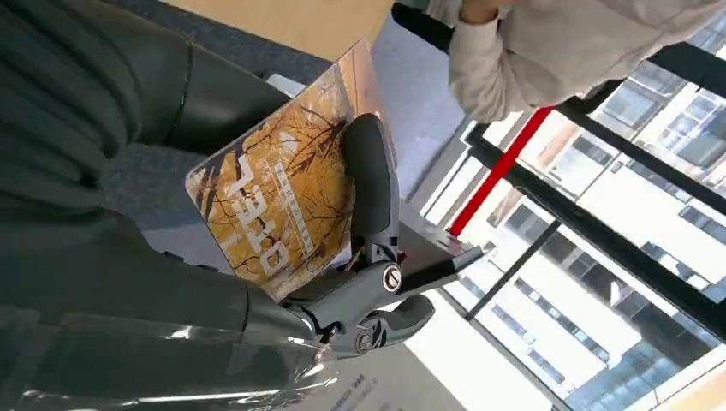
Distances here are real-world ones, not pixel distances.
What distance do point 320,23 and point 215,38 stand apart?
0.938 meters

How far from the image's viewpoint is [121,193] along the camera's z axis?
1385 millimetres

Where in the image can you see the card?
(282, 206)

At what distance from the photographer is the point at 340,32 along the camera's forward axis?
1.713 feet

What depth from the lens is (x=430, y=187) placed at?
3899 millimetres

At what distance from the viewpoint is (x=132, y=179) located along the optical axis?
1.374 metres

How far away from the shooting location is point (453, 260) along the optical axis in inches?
44.32

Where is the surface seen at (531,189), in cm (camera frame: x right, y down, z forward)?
(152.9, -17.0, 337.3)

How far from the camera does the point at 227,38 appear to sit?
128.0 cm

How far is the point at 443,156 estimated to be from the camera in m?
3.802

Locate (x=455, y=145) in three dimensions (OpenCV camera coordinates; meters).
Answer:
(0.919, -0.637, 3.734)

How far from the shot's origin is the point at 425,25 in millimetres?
941

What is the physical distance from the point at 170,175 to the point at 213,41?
569mm
